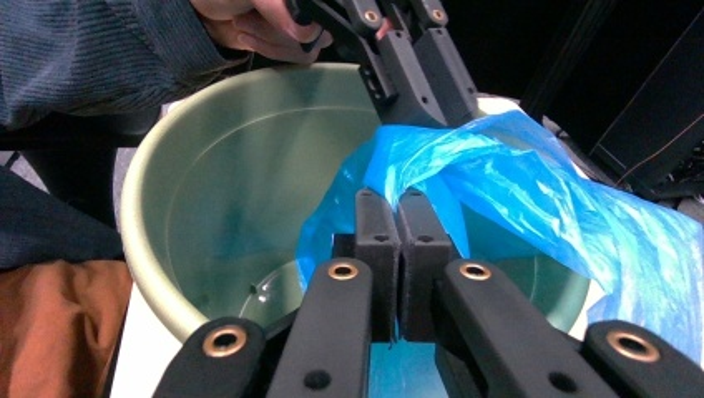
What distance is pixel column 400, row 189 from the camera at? Approx. 10.7 centimeters.
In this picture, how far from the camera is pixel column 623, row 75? Approx. 131.4 centimeters.
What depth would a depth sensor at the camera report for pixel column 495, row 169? Approx. 12.7 centimeters.
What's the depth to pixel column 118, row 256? Approx. 46.4 centimeters.
